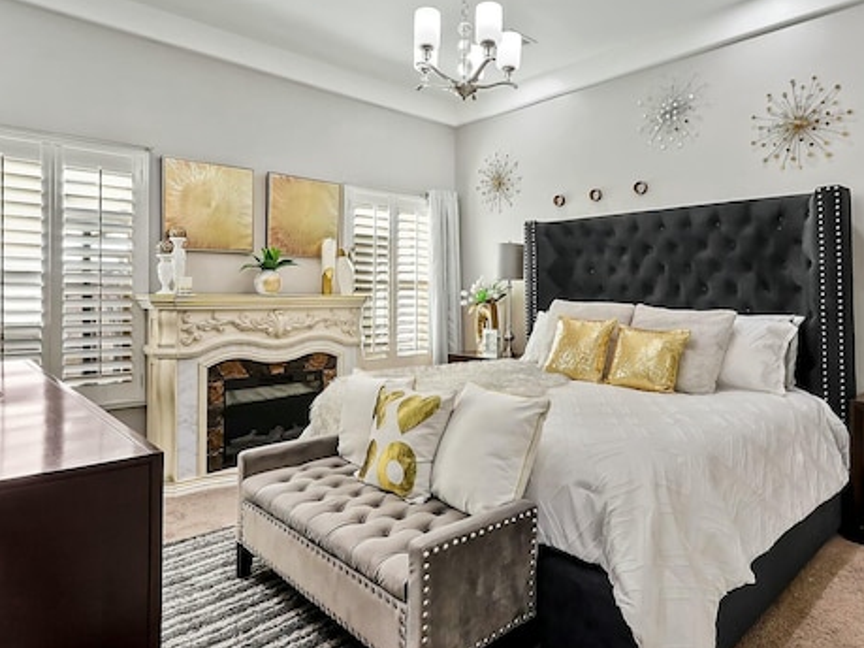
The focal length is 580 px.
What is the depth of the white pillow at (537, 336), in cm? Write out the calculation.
Edge pixels: (550, 311), (531, 362)
Real span ~ 37.8 cm
Span in the image = sqrt((550 - 531)**2 + (362 - 311)**2) = 54 px
Distance from the camera = focal length * real span / span in the image = 580 * 37.8 / 54 = 406.0 cm
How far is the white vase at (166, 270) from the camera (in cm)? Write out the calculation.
Edge pixels: (165, 253), (166, 293)
Real span ~ 25.4 cm
Span in the image = sqrt((166 - 165)**2 + (293 - 253)**2) = 40 px
Distance from the camera = focal length * real span / span in the image = 580 * 25.4 / 40 = 368.3 cm
